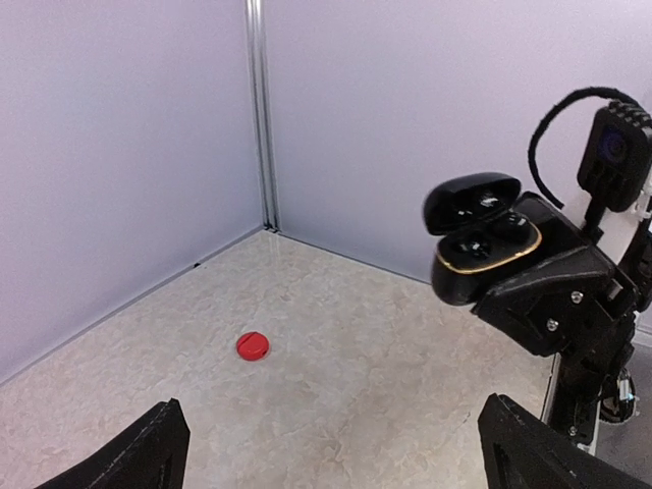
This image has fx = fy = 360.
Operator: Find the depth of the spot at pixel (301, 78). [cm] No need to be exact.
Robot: 73 centimetres
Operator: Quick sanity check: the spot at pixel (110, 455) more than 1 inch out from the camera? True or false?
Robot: True
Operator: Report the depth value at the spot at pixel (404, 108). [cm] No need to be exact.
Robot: 63 centimetres
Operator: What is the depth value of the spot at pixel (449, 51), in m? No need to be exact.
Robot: 0.53 metres
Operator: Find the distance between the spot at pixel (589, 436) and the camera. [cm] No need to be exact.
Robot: 33 centimetres
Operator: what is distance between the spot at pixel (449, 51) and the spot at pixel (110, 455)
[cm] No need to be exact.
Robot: 66 centimetres
